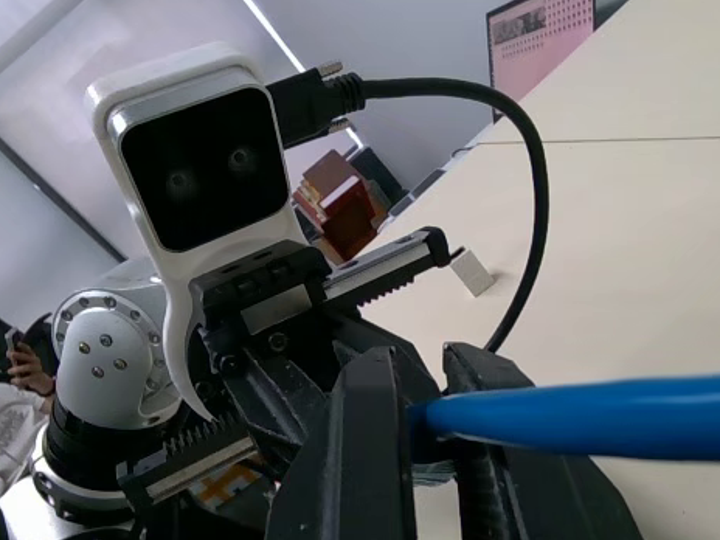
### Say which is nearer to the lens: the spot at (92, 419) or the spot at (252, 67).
the spot at (252, 67)

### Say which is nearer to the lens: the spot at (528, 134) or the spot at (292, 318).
the spot at (292, 318)

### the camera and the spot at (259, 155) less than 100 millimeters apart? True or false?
false

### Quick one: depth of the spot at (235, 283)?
158 millimeters

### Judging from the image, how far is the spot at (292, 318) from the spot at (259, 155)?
44 millimeters

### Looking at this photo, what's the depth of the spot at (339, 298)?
171 millimeters

